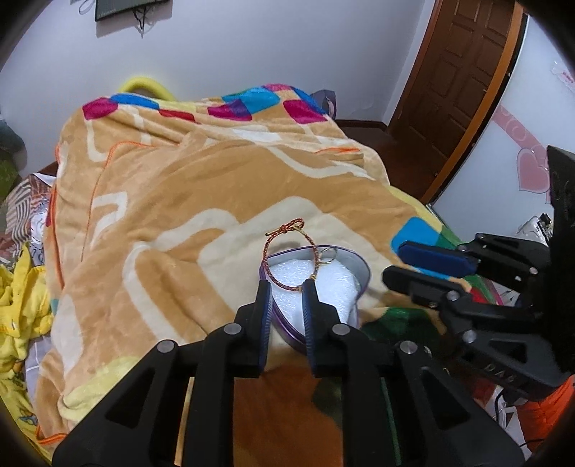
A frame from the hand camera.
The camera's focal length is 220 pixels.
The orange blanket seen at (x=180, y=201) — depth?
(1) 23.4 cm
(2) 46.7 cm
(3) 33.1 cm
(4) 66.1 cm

(1) 23.4 cm

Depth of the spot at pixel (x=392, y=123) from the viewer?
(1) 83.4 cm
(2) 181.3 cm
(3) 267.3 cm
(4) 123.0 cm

(2) 181.3 cm

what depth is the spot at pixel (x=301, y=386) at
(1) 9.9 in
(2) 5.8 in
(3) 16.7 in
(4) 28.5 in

(2) 5.8 in

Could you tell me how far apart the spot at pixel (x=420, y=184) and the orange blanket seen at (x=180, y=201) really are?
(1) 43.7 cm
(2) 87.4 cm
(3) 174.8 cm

(3) 174.8 cm

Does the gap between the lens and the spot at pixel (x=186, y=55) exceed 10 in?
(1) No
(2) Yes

(2) Yes

